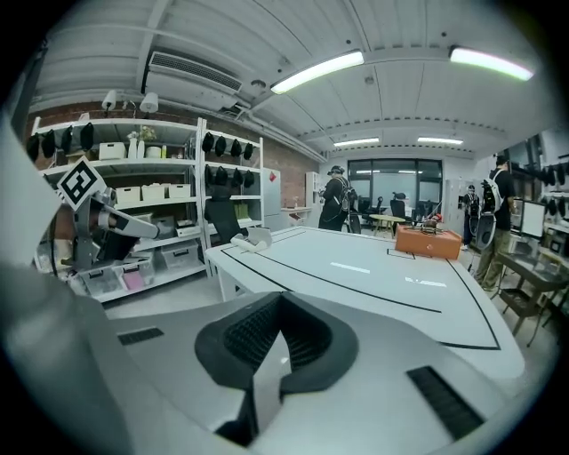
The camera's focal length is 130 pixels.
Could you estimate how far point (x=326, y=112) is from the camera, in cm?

235.0

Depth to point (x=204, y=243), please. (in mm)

1508

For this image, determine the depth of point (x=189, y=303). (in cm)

111.5

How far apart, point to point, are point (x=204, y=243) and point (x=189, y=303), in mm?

719

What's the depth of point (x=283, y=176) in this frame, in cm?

352.1

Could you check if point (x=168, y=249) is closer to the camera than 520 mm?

No

